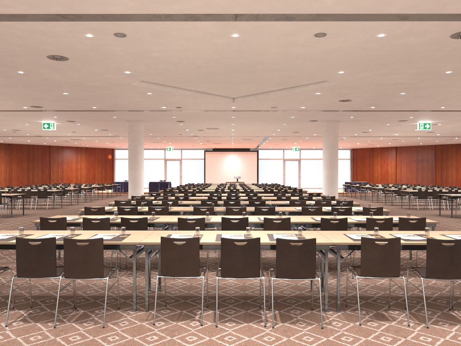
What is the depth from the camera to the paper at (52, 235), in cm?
508.1
